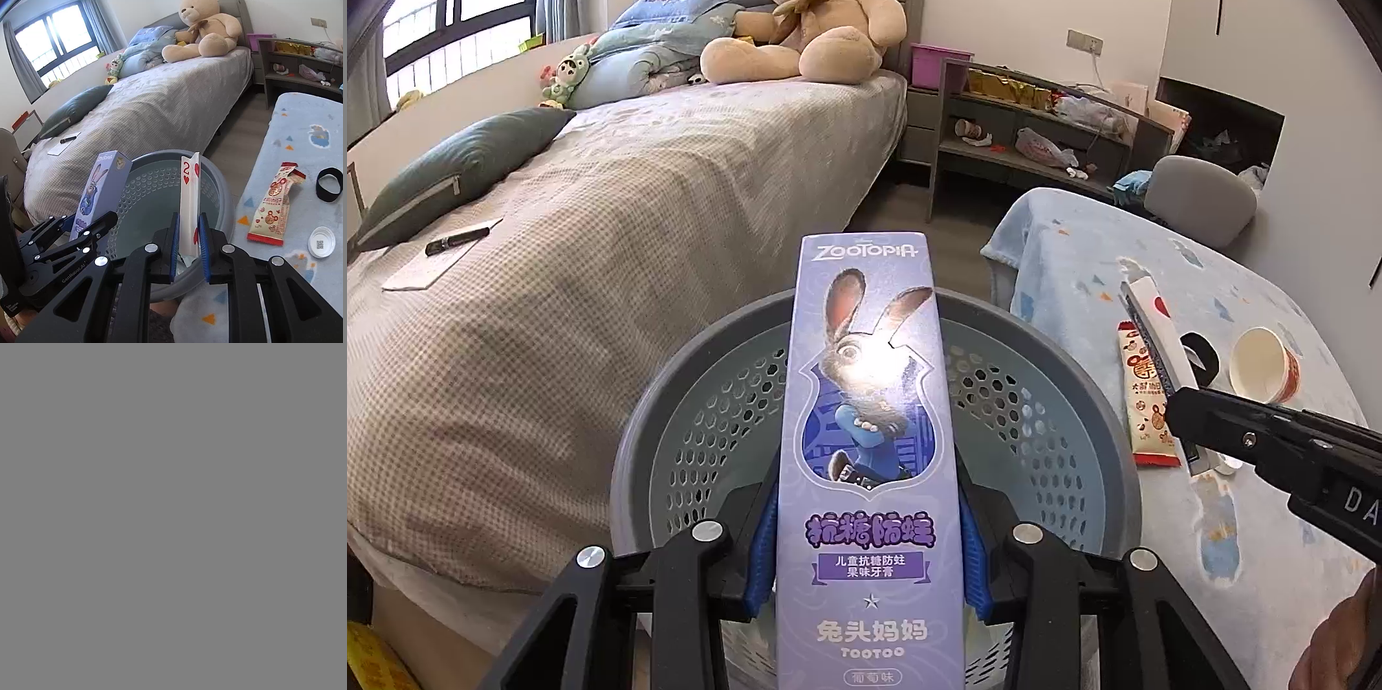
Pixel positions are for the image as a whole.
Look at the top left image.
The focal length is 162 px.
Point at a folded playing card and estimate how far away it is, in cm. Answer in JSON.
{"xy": [189, 200], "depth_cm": 12.6}
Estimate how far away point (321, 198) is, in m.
0.18
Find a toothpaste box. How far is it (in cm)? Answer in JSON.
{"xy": [95, 189], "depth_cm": 16.5}
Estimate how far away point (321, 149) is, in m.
0.23
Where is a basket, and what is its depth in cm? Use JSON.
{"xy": [146, 189], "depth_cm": 36.1}
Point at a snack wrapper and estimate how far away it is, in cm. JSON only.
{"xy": [275, 208], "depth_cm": 17.6}
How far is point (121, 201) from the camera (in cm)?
33.4
